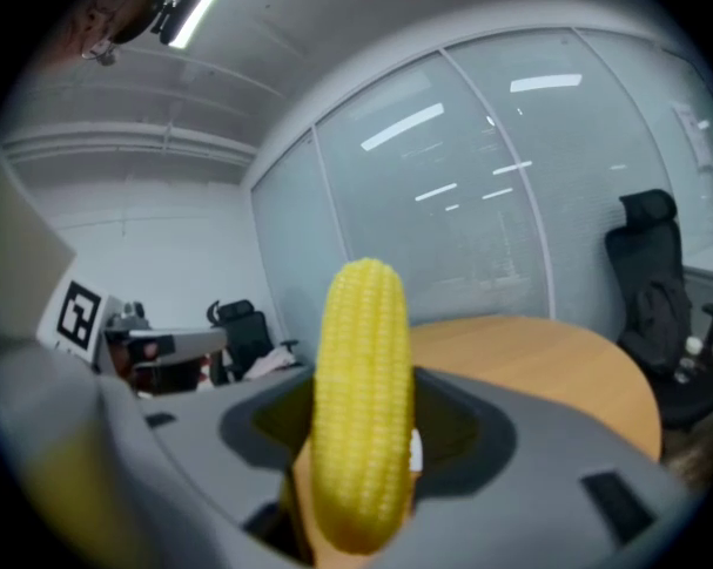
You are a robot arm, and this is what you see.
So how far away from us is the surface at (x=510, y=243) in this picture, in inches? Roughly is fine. The depth is 26 in.
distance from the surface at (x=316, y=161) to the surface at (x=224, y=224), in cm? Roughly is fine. I'd say 133 cm.
